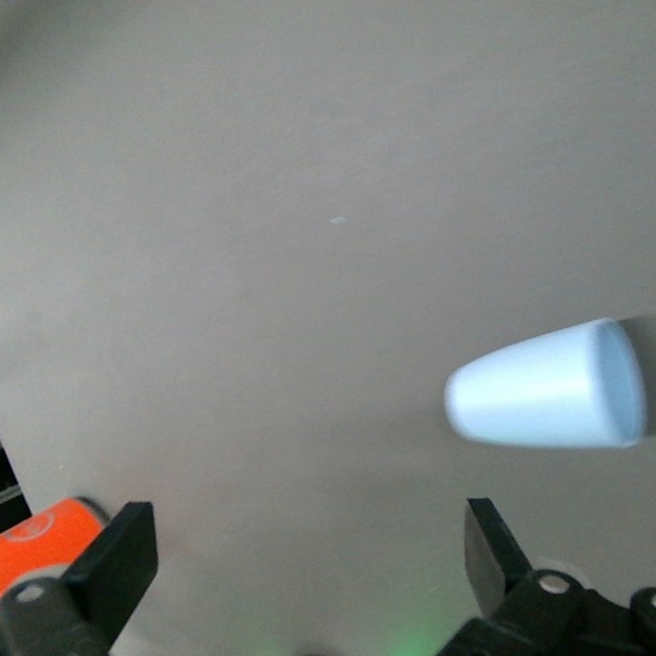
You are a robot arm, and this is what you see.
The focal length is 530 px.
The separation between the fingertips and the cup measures 0.199 meters.
